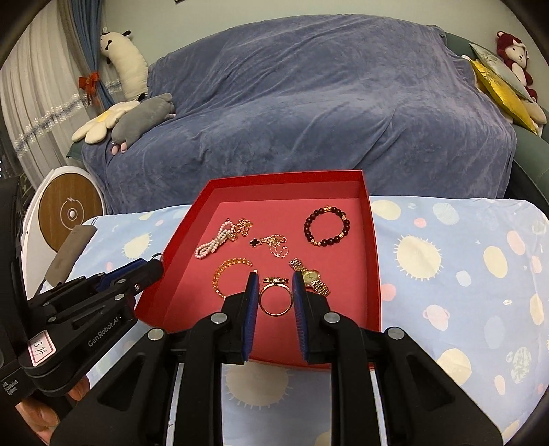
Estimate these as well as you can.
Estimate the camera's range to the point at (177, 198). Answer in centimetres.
About 88.9 centimetres

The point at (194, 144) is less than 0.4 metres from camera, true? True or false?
False

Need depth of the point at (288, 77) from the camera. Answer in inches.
About 33.1 inches

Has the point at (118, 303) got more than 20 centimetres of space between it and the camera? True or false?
False

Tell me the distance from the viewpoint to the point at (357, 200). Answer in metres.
About 0.293 metres

